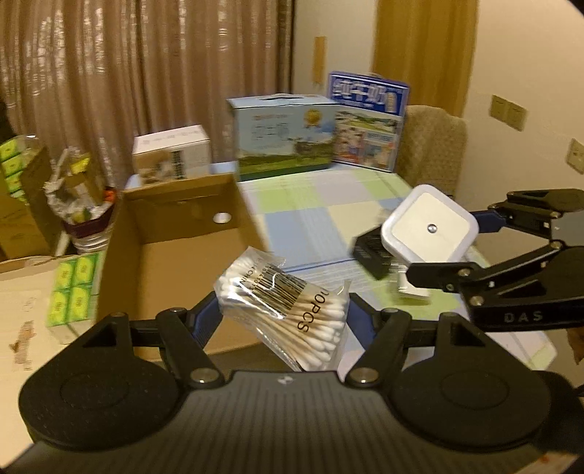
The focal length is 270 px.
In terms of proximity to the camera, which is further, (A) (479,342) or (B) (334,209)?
(B) (334,209)

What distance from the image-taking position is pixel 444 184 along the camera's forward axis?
1.015 m

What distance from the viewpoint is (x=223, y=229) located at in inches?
21.48

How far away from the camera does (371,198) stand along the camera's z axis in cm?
67.7

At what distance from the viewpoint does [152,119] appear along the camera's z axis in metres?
1.309

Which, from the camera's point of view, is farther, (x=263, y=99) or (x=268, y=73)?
(x=268, y=73)

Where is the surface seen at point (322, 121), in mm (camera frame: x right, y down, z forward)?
(98, -294, 684)

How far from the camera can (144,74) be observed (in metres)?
1.137

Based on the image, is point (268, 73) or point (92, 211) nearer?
point (92, 211)

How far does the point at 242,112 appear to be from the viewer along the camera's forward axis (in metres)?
0.594

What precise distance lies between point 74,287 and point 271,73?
4.571 ft

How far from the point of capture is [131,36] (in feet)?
3.186

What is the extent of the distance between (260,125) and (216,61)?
1.006m

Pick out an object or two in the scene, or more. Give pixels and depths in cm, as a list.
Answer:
- cardboard box (175, 263): 47.3 cm

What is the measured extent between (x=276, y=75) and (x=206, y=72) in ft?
1.314

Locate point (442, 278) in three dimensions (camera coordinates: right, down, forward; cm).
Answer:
(9.9, 3.0, 15.0)

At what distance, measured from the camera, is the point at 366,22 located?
658 mm

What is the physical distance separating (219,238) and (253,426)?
502 millimetres
